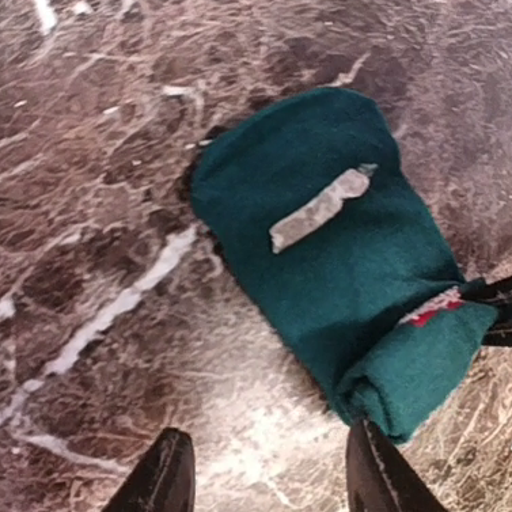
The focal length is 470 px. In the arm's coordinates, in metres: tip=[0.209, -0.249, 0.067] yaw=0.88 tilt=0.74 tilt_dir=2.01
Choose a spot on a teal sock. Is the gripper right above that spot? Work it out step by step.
Teal sock: at (336, 291)
Where the gripper would land: (204, 397)
Error right in the picture ≈ 0.042 m
Error up in the picture ≈ 0.035 m
Picture right, in the arm's axes = (cos(yaw), sin(yaw)) = (cos(0.88), sin(0.88)) = (0.637, 0.771)
Picture up, in the arm's axes = (-sin(yaw), cos(yaw)) = (-0.771, 0.637)
Move = error right · picture right + error up · picture up = 0.042 · (0.637, 0.771) + 0.035 · (-0.771, 0.637) = (0.000, 0.055) m
Goal = tip + move = (0.209, -0.249) + (0.000, 0.055) = (0.209, -0.194) m
Distance to move = √(0.000² + 0.055²) = 0.055 m
Lined up (within 0.02 m)? 0.055 ≥ 0.02, so no
